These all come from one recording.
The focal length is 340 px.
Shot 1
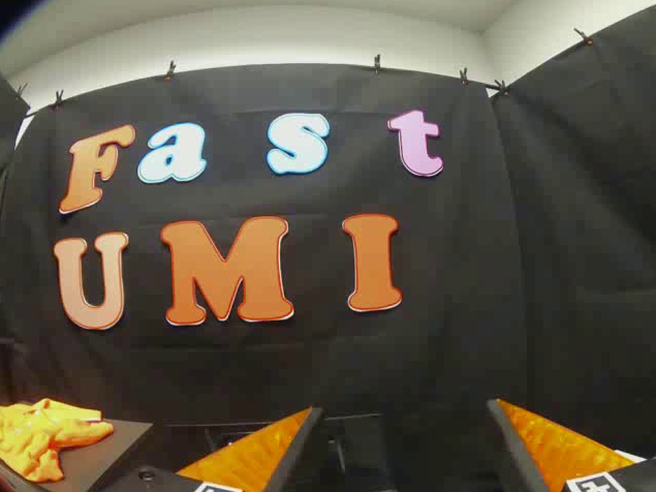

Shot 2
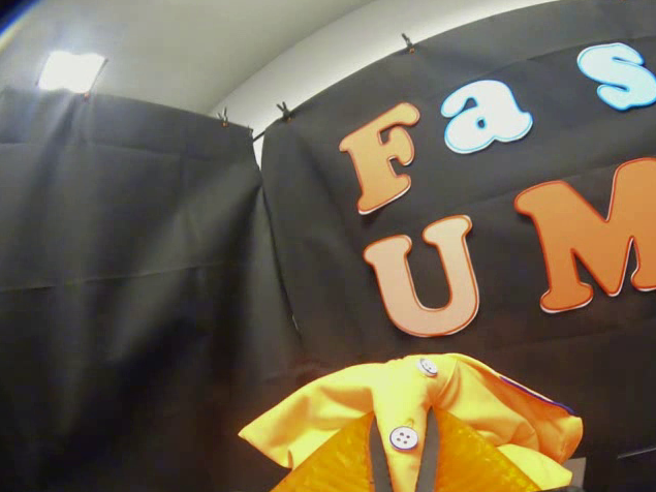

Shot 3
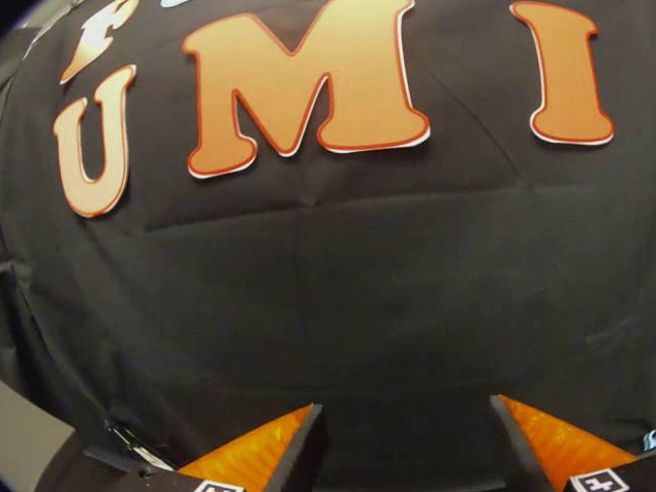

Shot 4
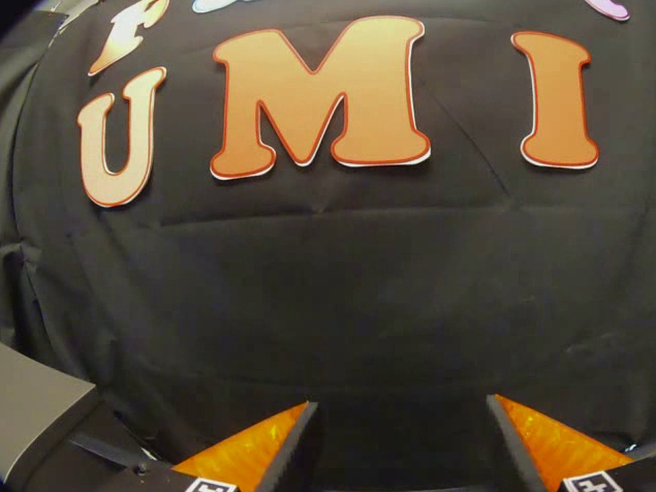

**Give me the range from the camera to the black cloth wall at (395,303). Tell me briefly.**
0.55 m or so.

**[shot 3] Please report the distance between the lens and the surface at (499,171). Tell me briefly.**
Approximately 0.43 m.

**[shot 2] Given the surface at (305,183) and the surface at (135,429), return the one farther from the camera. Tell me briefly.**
It would be the surface at (305,183).

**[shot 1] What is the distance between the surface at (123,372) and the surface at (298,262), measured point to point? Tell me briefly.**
I'd say 0.73 m.

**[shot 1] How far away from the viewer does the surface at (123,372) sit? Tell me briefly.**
0.88 m from the camera.

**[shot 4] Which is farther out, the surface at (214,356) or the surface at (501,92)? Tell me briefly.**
The farther one is the surface at (214,356).

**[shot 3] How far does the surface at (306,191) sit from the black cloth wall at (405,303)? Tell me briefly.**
Straight line: 0.24 m.

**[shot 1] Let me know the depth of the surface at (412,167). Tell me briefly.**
About 1.22 m from the camera.

